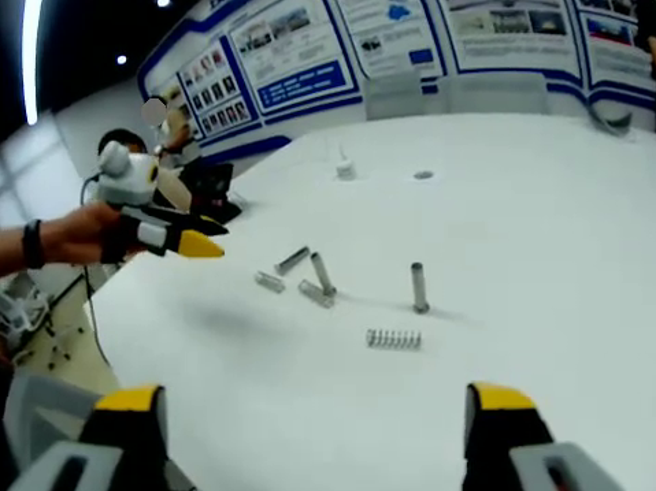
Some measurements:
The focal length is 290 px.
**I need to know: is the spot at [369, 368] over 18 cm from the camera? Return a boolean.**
true

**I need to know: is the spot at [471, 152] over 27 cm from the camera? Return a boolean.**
true

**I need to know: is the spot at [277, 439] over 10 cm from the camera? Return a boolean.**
true

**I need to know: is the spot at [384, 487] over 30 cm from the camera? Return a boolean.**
false

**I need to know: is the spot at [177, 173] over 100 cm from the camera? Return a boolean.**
true

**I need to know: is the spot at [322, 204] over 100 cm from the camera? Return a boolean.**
false

